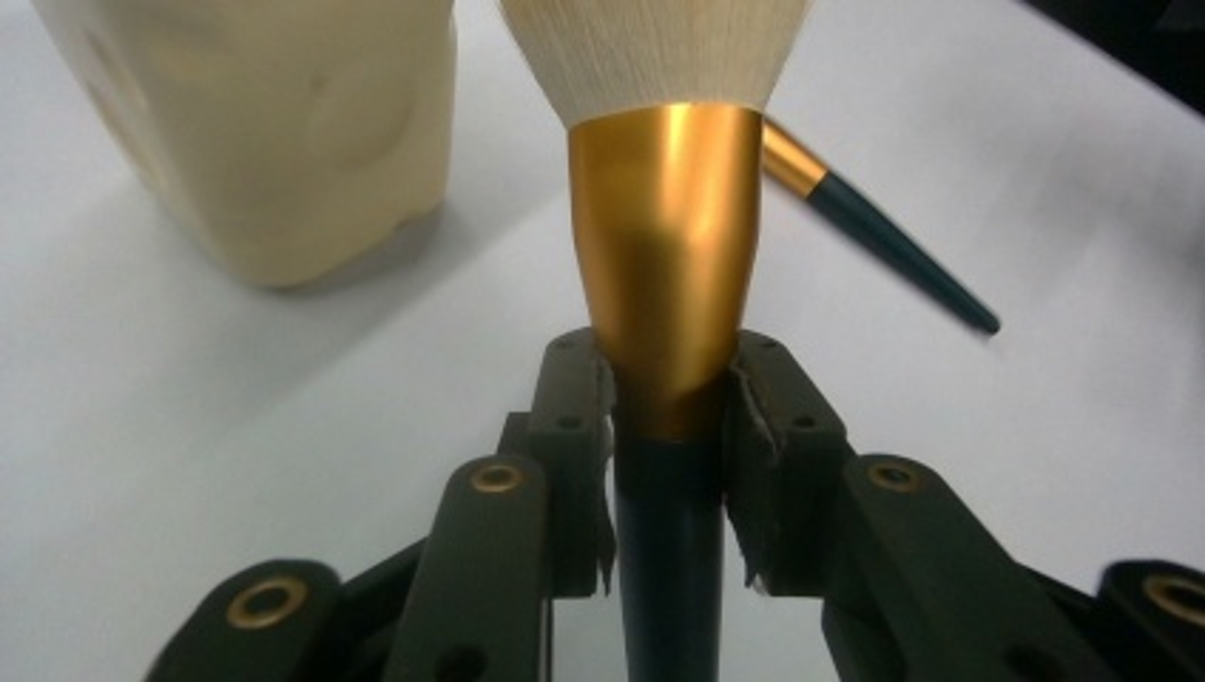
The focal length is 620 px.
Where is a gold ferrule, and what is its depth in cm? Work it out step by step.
Pixel: (663, 160)
Endpoints: (665, 106), (665, 439)
Apparent size = 439 - 106 = 333 px
Actual size: about 3.9 cm
Depth = focal length * actual size / apparent size = 620 * 3.9 / 333 = 7.3 cm
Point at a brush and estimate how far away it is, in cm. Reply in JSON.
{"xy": [655, 69], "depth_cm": 6.6}
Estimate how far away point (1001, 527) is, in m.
0.22
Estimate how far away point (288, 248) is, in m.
0.18
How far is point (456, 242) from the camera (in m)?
0.22
